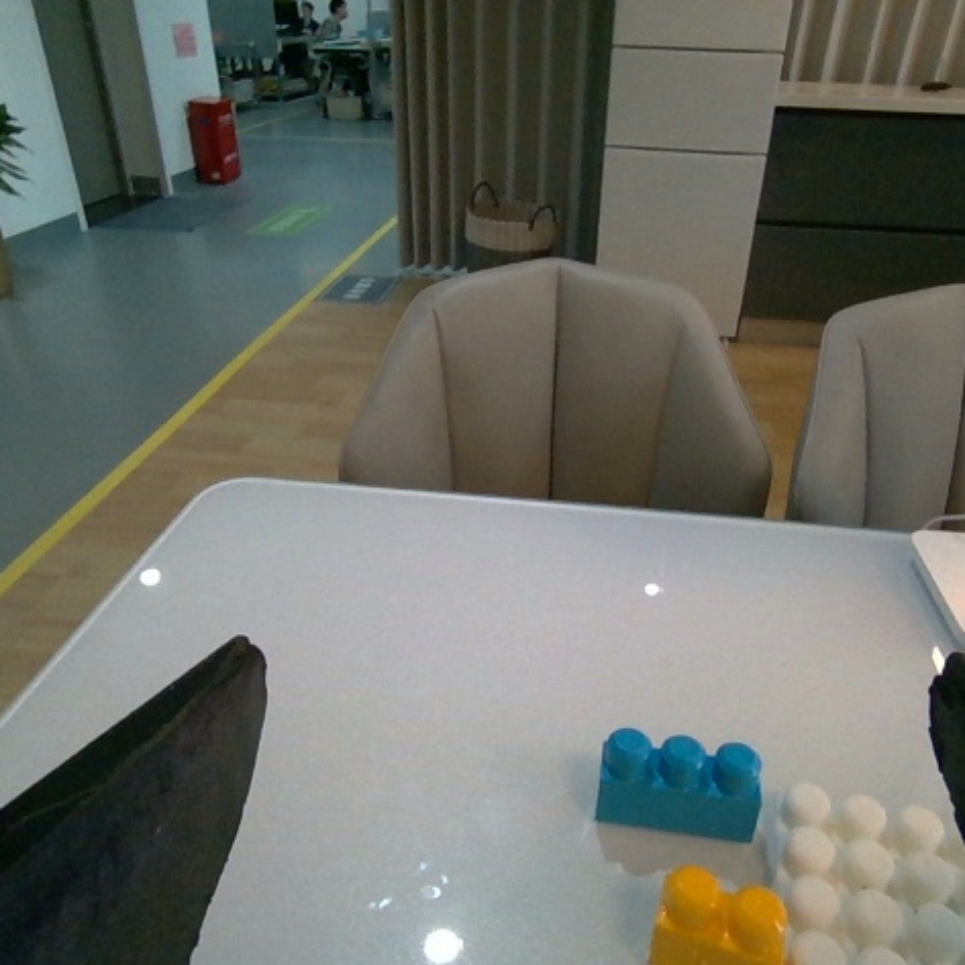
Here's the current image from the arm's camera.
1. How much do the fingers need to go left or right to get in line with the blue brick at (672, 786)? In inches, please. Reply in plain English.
The sideways correction needed to align the end effector with the blue brick at (672, 786) is 3.2 inches right.
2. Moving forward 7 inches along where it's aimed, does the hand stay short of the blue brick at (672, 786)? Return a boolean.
True
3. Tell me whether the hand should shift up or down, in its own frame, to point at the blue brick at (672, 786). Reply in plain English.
In the gripper's frame, the vertical direction toward the blue brick at (672, 786) is down.
